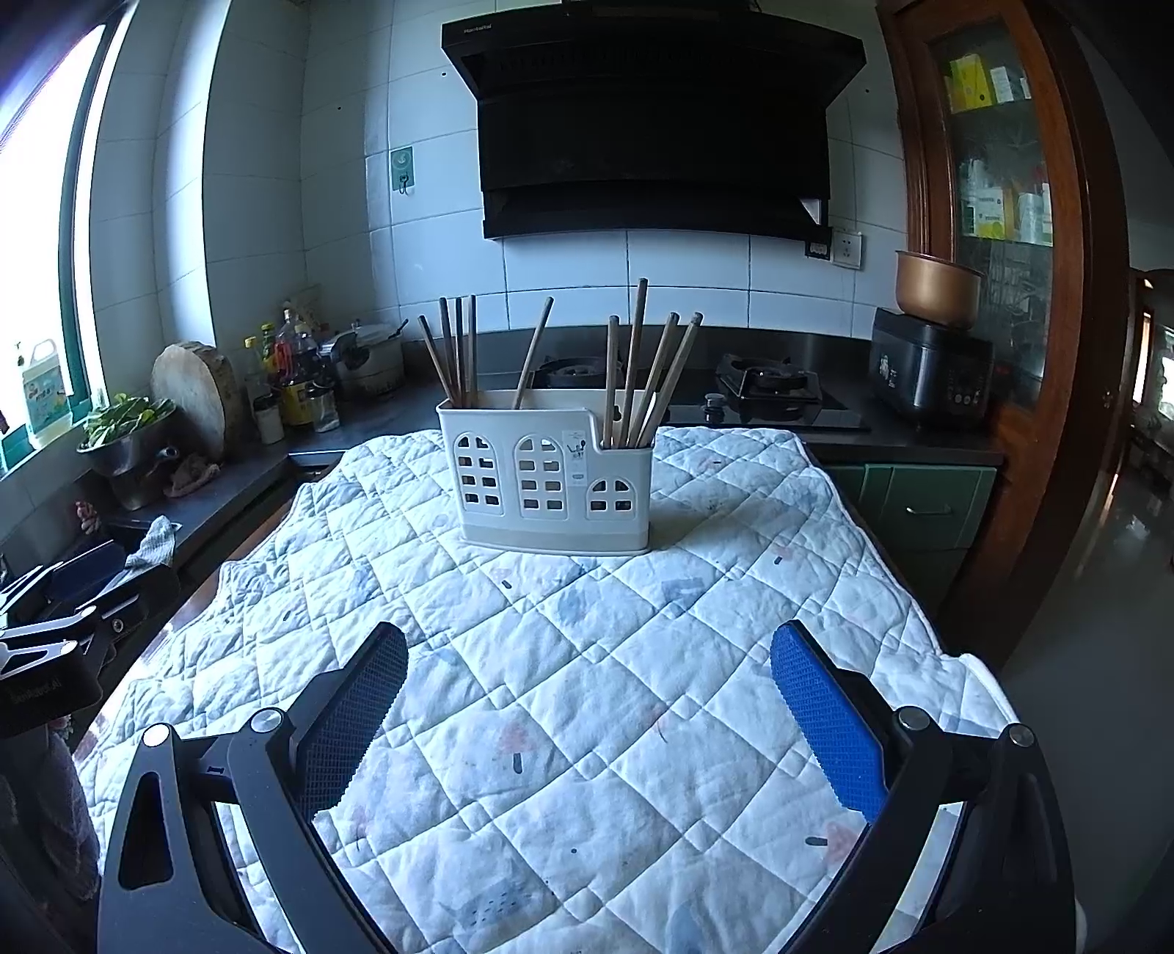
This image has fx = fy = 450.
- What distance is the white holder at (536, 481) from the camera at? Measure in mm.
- 403 mm.
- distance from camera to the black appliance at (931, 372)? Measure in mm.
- 700 mm.
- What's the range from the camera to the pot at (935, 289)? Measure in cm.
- 65 cm.
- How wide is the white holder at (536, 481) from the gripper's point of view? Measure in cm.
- 19 cm.
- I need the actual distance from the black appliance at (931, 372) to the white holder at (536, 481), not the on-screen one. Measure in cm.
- 85 cm.
